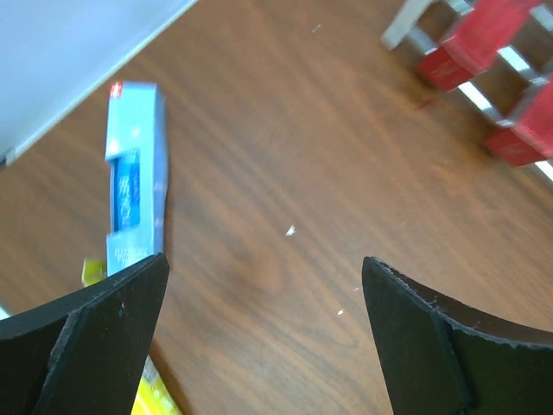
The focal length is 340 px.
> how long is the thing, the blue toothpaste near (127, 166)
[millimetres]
64 millimeters
